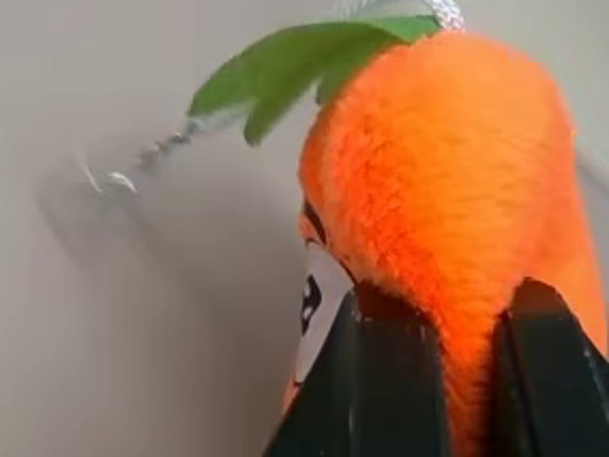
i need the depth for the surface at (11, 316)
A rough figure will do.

The camera is 13 cm from the surface at (11, 316).

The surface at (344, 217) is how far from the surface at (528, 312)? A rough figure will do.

Estimated: 2 cm.

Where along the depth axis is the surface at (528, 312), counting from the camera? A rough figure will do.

Roughly 8 cm from the viewpoint.

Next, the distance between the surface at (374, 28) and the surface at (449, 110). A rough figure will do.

The distance is about 2 cm.

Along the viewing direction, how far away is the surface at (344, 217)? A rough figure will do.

Somewhere near 9 cm.

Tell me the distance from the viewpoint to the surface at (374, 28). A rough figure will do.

Close to 10 cm.

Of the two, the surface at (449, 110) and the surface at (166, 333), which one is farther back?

The surface at (166, 333) sits farther back.

